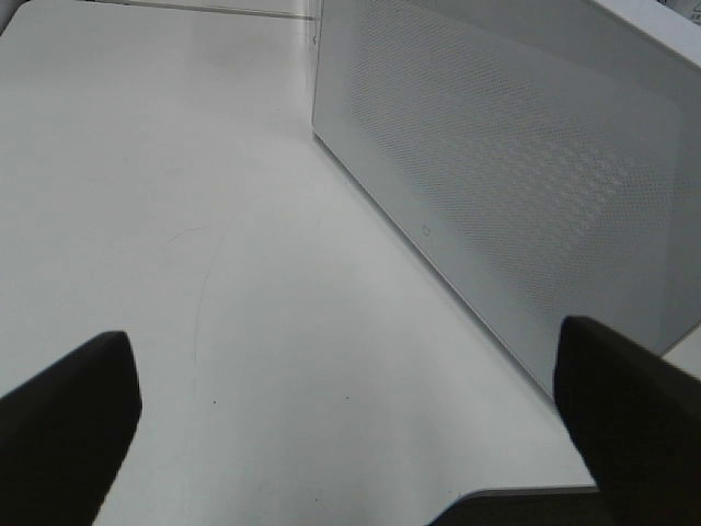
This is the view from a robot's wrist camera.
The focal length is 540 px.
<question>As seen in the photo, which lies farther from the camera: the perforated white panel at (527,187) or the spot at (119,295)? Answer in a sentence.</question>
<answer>That's the spot at (119,295).</answer>
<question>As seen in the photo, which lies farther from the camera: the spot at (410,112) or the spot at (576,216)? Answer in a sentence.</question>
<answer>That's the spot at (410,112).</answer>
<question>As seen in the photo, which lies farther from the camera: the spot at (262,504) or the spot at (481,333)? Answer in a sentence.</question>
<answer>That's the spot at (481,333).</answer>
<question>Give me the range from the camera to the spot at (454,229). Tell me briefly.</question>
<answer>Close to 404 mm.</answer>
